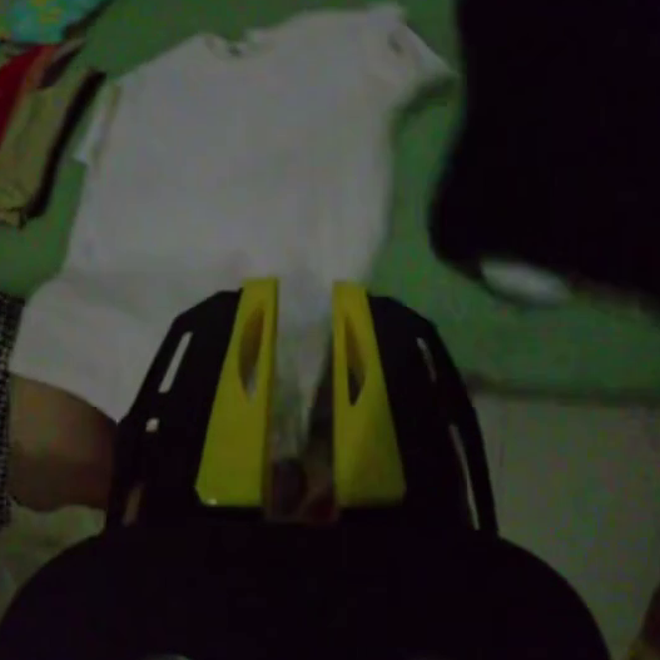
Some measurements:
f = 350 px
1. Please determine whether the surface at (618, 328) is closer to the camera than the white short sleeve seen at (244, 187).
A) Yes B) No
A) Yes
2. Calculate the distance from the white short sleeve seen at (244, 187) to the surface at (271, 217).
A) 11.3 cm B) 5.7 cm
B) 5.7 cm
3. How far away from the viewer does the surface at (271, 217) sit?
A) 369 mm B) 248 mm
A) 369 mm
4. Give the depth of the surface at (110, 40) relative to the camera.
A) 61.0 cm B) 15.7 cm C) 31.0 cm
A) 61.0 cm
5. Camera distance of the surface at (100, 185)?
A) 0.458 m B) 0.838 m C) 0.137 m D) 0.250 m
A) 0.458 m
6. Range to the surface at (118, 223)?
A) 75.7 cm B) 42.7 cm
B) 42.7 cm
